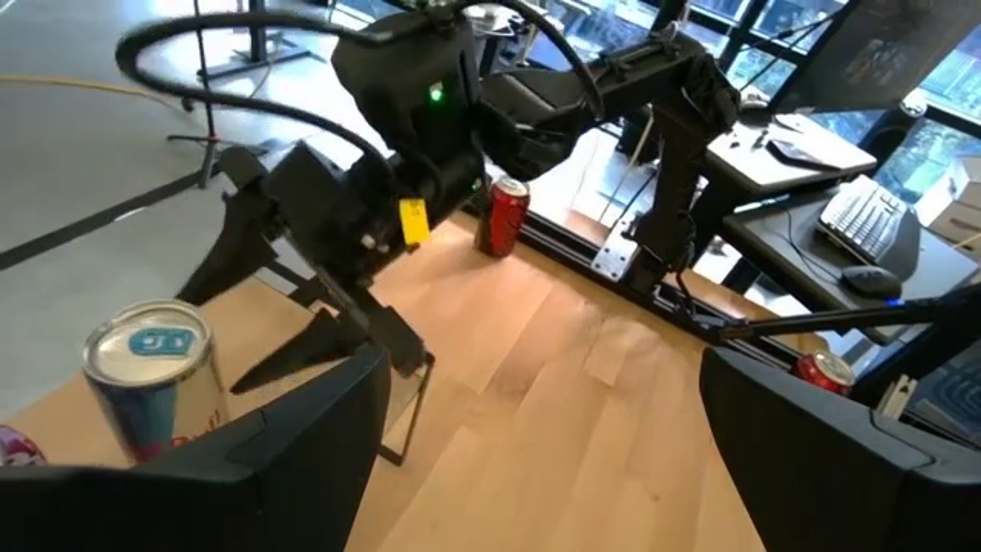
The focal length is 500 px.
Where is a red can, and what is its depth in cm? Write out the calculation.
Location: (509, 193)
Opposite edges: (483, 211), (522, 224)
Span in pixels = √((522 − 483)² + (224 − 211)²) = 41 px
Physical span ≈ 6.3 cm
Depth = focal length × physical span / span in pixels = 500 × 6.3 / 41 = 76.8 cm
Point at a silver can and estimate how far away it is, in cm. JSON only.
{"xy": [150, 368], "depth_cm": 22.0}
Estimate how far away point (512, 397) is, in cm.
61.2
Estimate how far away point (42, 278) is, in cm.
147.6
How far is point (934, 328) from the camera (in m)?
0.636
